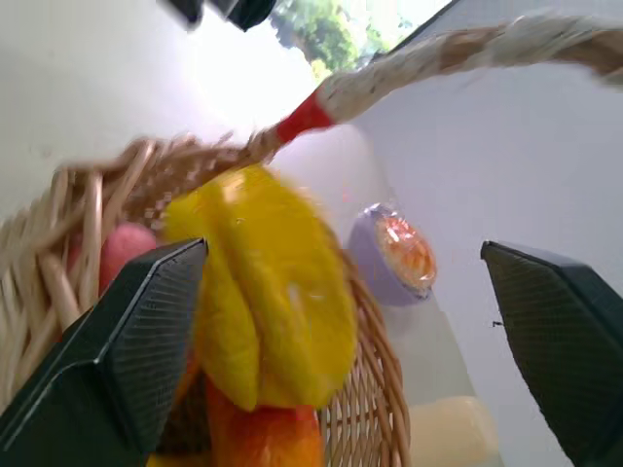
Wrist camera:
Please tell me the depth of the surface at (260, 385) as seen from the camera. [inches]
5.1 inches
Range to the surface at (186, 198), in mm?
136 millimeters
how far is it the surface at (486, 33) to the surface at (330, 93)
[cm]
6.4 centimeters
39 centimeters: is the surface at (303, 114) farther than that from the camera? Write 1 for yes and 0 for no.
0
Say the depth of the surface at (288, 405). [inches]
5.3 inches
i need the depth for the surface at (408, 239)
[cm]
44.1 centimeters
